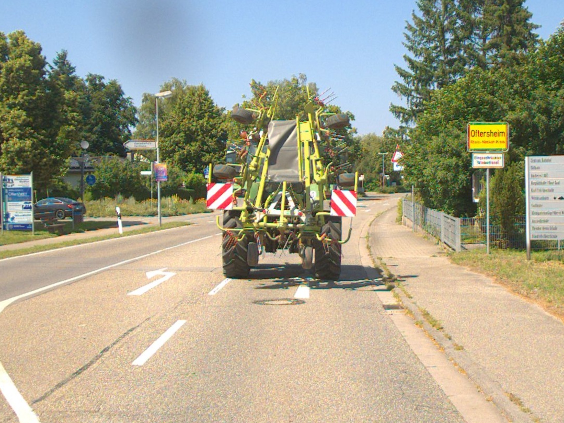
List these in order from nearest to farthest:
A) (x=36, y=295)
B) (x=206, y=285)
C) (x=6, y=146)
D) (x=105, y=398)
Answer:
(x=105, y=398) → (x=36, y=295) → (x=206, y=285) → (x=6, y=146)

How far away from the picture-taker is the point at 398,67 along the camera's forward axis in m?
69.4

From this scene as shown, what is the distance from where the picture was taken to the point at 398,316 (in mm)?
11484

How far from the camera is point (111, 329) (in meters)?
10.1

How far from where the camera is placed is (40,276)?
16.5 meters

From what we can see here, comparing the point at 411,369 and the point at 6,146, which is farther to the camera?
the point at 6,146

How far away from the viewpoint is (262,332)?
10.0 metres

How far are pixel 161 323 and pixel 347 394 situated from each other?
4381 millimetres

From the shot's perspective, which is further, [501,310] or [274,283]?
[274,283]

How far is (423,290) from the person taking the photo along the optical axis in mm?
14104

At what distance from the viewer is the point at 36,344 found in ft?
29.7

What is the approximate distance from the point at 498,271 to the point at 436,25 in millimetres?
54439

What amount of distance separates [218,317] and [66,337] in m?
2.30

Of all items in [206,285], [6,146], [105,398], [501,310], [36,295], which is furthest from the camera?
[6,146]

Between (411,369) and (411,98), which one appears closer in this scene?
(411,369)

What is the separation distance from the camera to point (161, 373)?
7605 millimetres

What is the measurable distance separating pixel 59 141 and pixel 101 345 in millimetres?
35911

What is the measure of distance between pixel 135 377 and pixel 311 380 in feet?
5.03

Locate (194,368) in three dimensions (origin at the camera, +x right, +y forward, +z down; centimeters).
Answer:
(-80, 785, 138)

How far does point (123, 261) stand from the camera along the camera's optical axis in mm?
20386

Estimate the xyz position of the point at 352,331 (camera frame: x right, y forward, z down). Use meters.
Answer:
(0.85, 10.15, 1.37)

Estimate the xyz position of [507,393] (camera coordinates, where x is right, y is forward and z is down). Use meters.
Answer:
(1.79, 6.68, 1.38)

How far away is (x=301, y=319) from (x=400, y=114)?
57.9 meters
